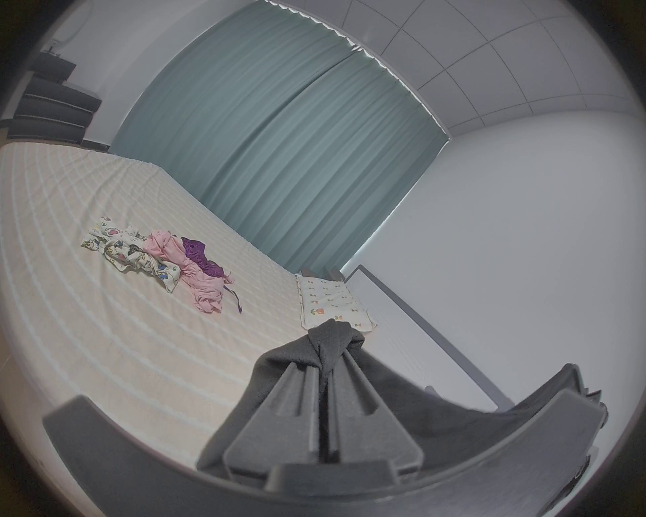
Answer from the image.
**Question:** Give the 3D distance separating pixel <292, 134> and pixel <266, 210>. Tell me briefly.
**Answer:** Just about 0.80 m.

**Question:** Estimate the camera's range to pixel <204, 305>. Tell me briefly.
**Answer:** It's about 0.49 m away.

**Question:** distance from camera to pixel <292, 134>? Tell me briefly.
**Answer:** About 1.47 m from the camera.

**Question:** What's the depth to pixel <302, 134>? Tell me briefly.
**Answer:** Pixel <302, 134> sits about 1.49 m away.

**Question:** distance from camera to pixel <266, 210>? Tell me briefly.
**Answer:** I'd estimate 1.65 m.

